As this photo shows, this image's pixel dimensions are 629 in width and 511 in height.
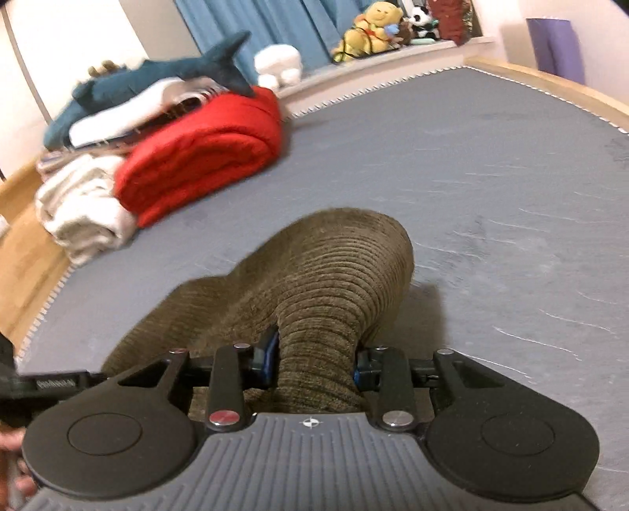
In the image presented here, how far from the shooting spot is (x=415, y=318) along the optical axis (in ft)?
0.862

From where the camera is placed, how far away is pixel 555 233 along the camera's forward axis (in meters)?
0.242

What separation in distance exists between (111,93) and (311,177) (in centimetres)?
93.9

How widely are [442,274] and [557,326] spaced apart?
0.437 feet

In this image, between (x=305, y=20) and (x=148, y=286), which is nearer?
(x=148, y=286)

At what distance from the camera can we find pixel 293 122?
1.144 m

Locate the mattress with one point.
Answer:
(511, 196)

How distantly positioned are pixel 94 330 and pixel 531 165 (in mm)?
942

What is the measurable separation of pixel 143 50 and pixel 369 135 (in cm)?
120.0

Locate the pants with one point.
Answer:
[334,275]

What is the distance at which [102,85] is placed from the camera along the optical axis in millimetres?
793

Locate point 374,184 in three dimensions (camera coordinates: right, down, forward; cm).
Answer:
(10.3, -13.5, 47.7)

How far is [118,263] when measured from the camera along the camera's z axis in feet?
2.796

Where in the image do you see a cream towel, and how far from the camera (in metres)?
[79, 208], 0.881 metres

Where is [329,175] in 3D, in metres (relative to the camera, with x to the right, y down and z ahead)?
(0.034, -0.181, 0.580)

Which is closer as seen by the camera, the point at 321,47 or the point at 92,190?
the point at 92,190

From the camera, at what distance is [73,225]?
3.010 ft

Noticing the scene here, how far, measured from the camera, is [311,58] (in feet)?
4.908

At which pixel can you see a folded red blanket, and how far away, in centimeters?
[205, 153], 74.8 centimeters

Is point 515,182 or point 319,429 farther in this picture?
point 515,182

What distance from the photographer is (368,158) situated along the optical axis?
1.844 ft

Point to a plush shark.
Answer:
[157,74]
